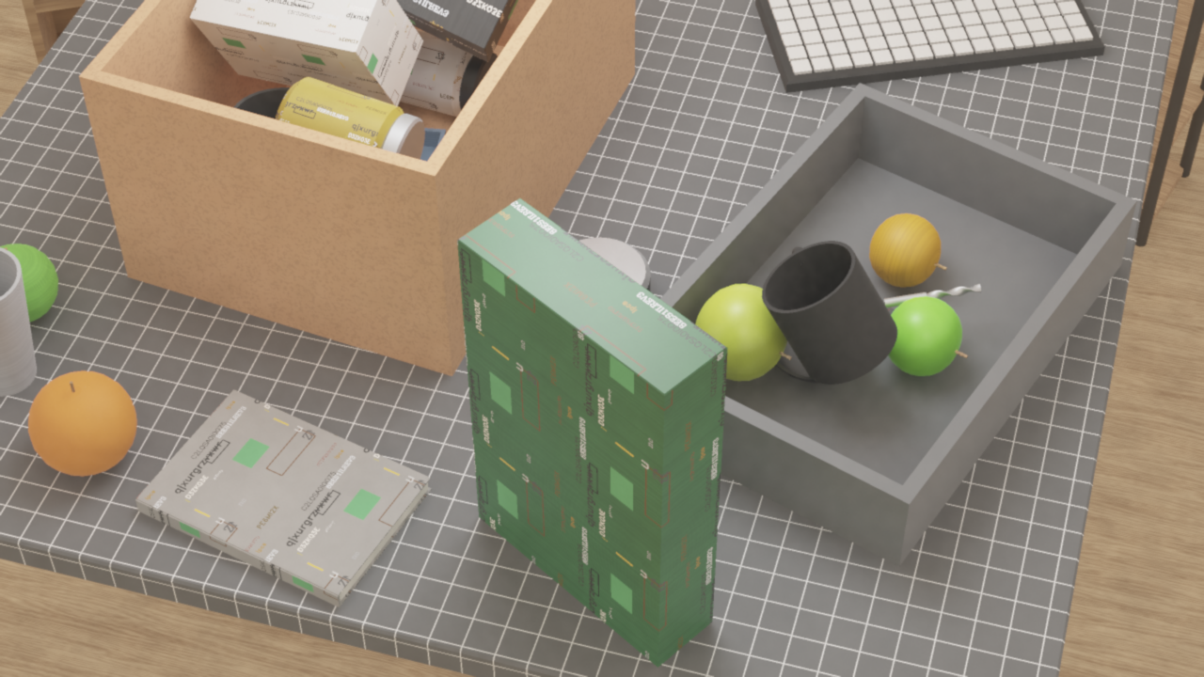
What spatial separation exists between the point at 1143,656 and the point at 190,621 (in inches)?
44.93

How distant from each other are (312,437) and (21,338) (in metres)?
0.24

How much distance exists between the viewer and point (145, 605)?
2.59 metres

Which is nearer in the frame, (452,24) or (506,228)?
(506,228)

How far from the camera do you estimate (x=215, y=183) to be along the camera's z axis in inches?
65.29

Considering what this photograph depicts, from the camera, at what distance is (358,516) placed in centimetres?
160.2

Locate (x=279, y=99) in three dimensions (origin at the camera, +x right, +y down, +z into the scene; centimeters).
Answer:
(-26.6, -19.8, 176.4)

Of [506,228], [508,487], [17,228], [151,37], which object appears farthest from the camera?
[17,228]

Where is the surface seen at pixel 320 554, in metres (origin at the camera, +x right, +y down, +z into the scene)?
(-0.208, 0.160, 1.578)

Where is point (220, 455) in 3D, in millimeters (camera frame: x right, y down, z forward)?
(-294, 90, 1643)

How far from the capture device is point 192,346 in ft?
5.71

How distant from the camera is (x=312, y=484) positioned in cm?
162.3

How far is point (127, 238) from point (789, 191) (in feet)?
1.80

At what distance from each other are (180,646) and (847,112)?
3.836 ft

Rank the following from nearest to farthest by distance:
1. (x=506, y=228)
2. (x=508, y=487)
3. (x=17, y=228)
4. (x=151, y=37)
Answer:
(x=506, y=228)
(x=508, y=487)
(x=151, y=37)
(x=17, y=228)

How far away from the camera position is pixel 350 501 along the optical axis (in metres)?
1.61

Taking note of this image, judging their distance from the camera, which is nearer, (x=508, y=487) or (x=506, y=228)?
(x=506, y=228)

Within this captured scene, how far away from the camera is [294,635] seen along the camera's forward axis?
2563mm

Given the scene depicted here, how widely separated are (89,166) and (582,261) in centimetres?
67.4

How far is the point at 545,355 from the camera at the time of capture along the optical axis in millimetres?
1395

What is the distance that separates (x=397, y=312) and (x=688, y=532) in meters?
0.36

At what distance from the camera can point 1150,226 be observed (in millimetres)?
2973

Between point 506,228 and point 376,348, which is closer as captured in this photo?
point 506,228
